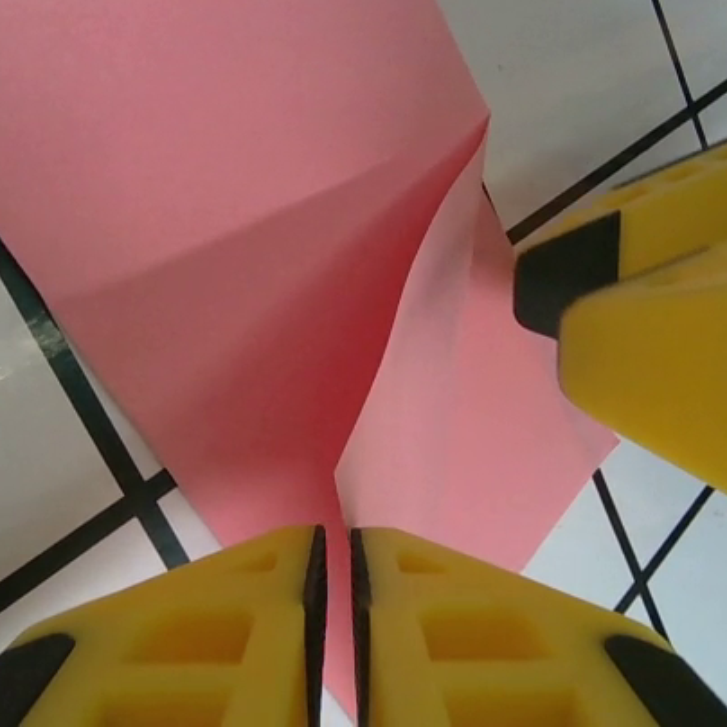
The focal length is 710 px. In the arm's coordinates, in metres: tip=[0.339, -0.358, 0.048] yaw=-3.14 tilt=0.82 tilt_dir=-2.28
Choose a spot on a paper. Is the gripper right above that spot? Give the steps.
Paper: pixel (186, 74)
Going straight down, the gripper lands at: (216, 517)
Error right in the picture ≈ -0.009 m
Error up in the picture ≈ 0.078 m
Picture right, in the arm's axes = (cos(yaw), sin(yaw)) = (cos(-3.14), sin(-3.14)) = (-1.000, -0.002)
Picture up, in the arm's axes = (-sin(yaw), cos(yaw)) = (0.002, -1.000)
Move = error right × picture right + error up × picture up = -0.009 × (-1.000, -0.002) + 0.078 × (0.002, -1.000) = (0.009, -0.078) m
New position = tip + move = (0.339, -0.358) + (0.009, -0.078) = (0.348, -0.436) m
Distance to move = √(0.009² + (-0.078)²) = 0.079 m
Lined up (within 0.02 m)? 0.079 ≥ 0.02, so no
